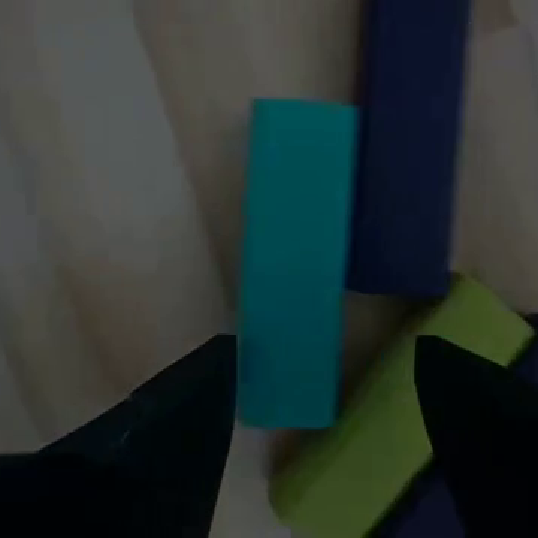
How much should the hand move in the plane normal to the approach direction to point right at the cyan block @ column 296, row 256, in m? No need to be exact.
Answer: left 0.01 m and up 0.02 m
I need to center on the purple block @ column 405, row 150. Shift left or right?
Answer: right
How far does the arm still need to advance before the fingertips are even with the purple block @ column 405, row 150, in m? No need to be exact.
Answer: 0.02 m
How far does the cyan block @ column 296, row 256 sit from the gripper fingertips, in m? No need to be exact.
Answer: 0.02 m
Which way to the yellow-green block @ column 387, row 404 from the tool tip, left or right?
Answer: right
